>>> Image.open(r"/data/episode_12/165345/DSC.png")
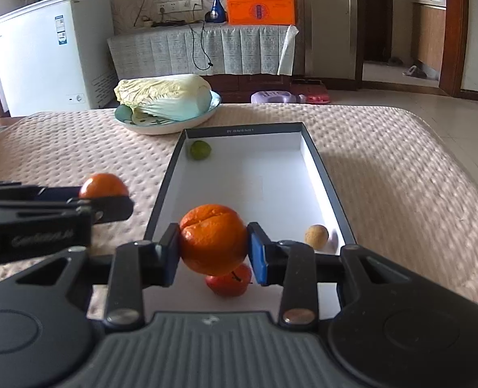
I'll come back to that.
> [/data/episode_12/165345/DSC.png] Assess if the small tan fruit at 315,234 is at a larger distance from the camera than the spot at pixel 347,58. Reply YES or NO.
NO
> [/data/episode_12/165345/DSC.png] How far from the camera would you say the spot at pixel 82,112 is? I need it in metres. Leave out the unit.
0.63
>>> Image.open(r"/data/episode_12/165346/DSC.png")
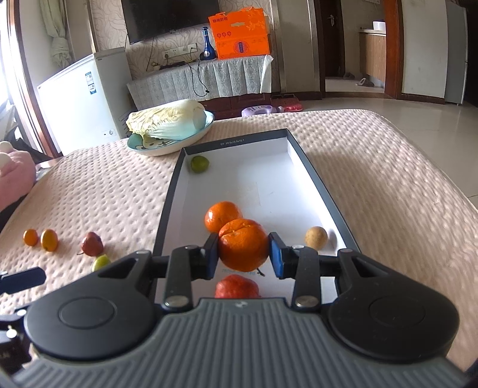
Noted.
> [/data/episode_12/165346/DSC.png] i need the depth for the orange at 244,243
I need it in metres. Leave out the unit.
0.13
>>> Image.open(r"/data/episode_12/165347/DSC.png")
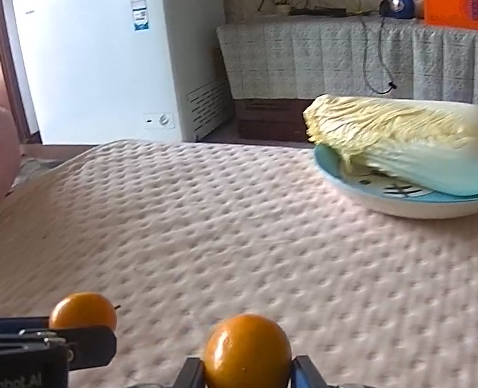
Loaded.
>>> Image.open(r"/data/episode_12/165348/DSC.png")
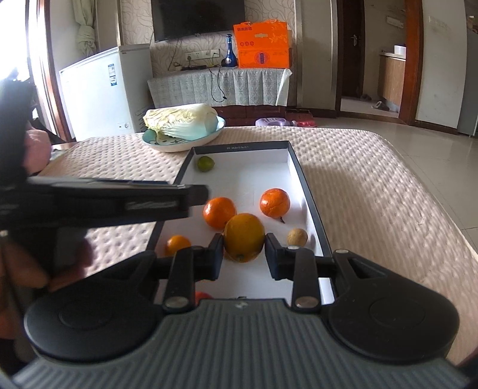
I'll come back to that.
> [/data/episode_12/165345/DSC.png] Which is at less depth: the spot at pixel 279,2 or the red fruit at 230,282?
red fruit at 230,282
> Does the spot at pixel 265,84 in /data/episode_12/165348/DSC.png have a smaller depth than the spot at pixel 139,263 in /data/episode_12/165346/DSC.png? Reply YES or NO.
NO
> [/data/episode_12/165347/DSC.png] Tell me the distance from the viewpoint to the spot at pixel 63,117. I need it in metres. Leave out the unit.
2.10
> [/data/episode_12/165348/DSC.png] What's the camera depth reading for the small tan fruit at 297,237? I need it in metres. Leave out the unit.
0.23
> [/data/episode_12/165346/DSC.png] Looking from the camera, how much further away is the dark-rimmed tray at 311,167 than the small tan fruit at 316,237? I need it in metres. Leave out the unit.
0.06
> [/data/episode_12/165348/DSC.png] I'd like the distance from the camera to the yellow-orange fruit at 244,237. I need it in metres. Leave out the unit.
0.13
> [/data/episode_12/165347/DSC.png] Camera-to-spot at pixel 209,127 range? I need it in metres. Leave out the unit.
2.07
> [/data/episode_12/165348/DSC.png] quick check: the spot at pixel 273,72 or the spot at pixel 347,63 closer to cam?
spot at pixel 273,72
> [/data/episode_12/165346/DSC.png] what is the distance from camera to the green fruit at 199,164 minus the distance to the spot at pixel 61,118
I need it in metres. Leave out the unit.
-1.16
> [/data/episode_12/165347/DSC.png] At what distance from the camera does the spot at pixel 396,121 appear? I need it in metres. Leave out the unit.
0.41
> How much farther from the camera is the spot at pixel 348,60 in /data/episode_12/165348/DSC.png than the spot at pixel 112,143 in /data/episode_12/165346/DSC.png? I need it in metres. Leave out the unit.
2.11
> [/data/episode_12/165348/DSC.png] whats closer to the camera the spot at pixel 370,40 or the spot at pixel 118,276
spot at pixel 118,276
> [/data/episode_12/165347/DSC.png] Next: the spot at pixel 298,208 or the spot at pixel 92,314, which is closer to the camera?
spot at pixel 92,314
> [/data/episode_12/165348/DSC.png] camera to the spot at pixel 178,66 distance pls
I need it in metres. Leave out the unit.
1.99
